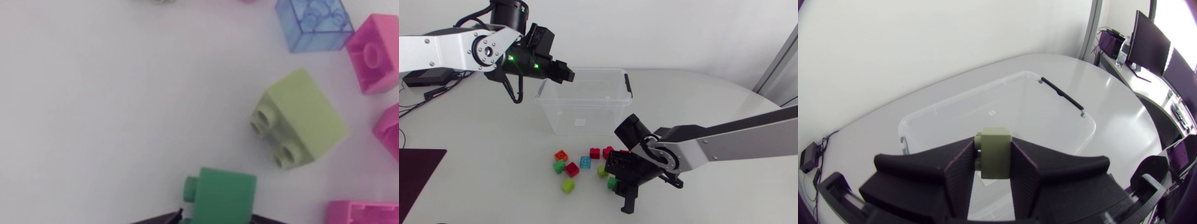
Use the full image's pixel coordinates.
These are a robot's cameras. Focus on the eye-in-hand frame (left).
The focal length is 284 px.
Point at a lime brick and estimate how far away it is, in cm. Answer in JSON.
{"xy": [301, 120], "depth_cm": 9.8}
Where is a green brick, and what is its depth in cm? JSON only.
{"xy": [224, 198], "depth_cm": 9.5}
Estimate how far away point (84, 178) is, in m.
0.120
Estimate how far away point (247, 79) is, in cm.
13.3
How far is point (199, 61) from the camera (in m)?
0.134
